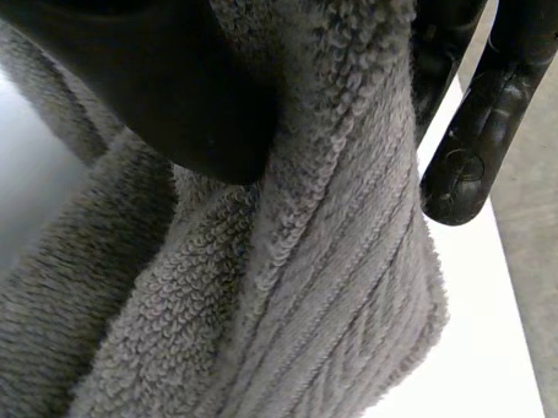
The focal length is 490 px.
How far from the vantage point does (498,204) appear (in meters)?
0.664

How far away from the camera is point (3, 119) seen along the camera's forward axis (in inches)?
11.67

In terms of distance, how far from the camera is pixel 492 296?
57.7cm

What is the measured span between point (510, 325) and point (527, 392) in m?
0.082

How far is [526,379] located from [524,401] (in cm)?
3.0

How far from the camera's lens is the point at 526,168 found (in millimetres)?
648

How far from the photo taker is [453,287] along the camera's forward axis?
524 millimetres

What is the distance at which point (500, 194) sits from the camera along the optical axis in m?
0.664

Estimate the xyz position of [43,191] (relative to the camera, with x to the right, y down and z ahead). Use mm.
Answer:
(-143, -10, 302)

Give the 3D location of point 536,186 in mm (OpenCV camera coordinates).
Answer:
(351, -30, 636)

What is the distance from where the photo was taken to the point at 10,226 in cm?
28.8

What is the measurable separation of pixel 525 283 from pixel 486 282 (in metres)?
0.094

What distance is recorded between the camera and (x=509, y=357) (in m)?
0.563

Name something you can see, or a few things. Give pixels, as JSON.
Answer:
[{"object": "towel", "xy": [276, 330]}]
